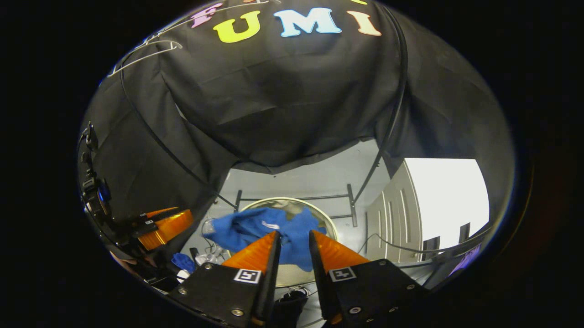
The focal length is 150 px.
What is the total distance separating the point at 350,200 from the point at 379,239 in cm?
49.2

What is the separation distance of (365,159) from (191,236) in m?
1.764

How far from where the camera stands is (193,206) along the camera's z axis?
95.3 centimetres

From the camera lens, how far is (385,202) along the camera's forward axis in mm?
538

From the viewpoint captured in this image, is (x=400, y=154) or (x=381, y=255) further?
(x=400, y=154)

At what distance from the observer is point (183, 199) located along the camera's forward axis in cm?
83.0

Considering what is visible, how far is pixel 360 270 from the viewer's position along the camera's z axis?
62mm

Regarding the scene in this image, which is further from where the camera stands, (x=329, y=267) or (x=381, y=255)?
(x=381, y=255)

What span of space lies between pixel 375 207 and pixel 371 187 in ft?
1.270

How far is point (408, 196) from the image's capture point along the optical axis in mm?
345

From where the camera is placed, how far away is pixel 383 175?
3.389 feet

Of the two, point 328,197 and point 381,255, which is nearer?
point 381,255

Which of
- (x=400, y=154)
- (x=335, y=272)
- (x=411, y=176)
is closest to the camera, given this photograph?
(x=335, y=272)

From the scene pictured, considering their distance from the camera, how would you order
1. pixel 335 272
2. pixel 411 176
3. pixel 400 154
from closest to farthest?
pixel 335 272, pixel 411 176, pixel 400 154

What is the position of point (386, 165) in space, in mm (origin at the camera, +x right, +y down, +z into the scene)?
(796, -19, 1064)

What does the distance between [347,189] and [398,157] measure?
0.517 metres

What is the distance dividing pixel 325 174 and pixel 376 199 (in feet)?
1.912

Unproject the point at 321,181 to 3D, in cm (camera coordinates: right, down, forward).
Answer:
(23.8, 13.4, 117.7)

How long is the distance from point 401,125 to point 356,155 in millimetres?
521

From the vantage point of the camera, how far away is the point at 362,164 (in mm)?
1163

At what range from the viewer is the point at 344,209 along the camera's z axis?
0.980m

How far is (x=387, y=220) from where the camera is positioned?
47.8 centimetres

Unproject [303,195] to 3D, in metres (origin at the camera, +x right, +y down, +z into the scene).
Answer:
(0.084, 0.253, 1.145)
